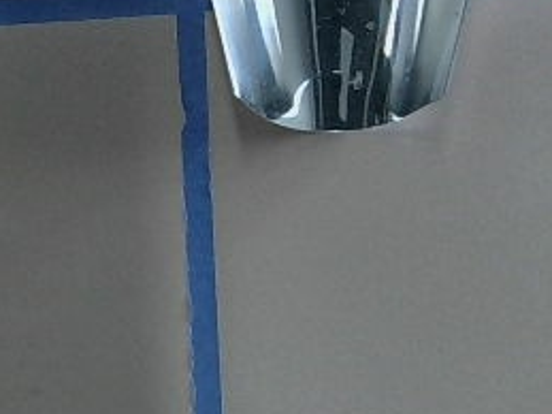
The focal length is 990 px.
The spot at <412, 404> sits 36 centimeters from the camera.
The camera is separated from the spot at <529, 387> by 36 centimeters.
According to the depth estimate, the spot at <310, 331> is 36 centimeters from the camera.
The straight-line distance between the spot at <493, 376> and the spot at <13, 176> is 18 centimeters.
